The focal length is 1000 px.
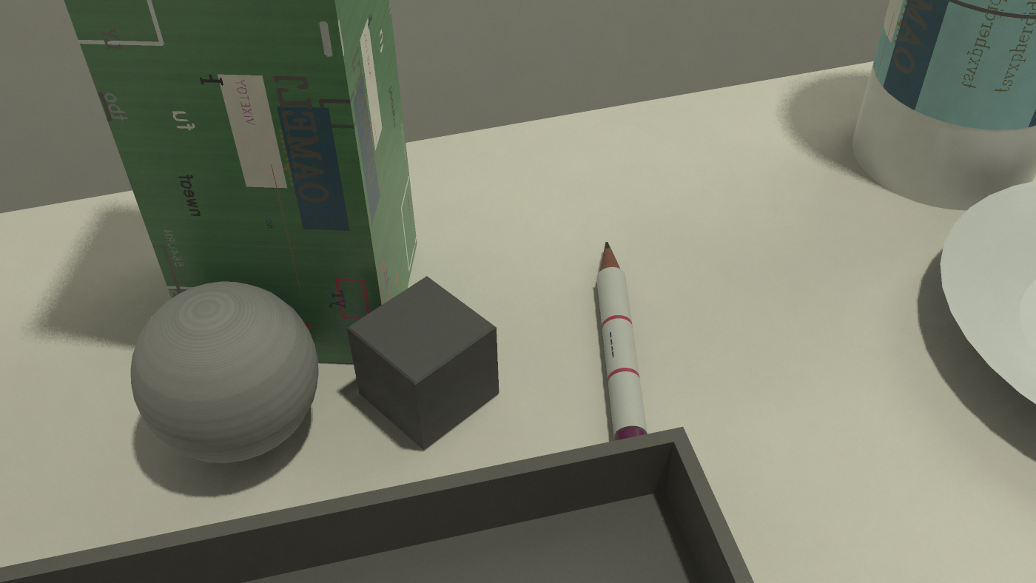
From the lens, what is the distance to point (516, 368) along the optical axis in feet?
1.15

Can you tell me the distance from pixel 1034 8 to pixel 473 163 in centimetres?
22.3

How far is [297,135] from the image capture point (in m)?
0.28

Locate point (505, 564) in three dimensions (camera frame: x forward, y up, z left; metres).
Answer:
(0.293, -0.080, 0.004)

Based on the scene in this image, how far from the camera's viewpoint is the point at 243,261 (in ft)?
1.06

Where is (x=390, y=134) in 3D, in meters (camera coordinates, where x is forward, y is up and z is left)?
(0.335, 0.053, 0.043)

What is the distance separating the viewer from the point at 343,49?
26.6cm

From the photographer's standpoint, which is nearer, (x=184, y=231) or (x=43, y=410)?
(x=184, y=231)

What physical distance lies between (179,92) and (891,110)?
0.905 feet

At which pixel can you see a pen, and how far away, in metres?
[620, 350], 0.343 metres

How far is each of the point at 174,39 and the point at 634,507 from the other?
0.19m

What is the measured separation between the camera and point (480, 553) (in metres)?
0.30

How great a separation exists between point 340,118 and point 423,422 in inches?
3.93

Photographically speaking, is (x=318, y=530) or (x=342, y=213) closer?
(x=318, y=530)

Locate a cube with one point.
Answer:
(425, 360)

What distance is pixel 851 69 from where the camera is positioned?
48.8cm

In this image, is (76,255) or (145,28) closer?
(145,28)

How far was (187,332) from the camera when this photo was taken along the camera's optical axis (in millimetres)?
290

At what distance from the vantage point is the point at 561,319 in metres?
0.37
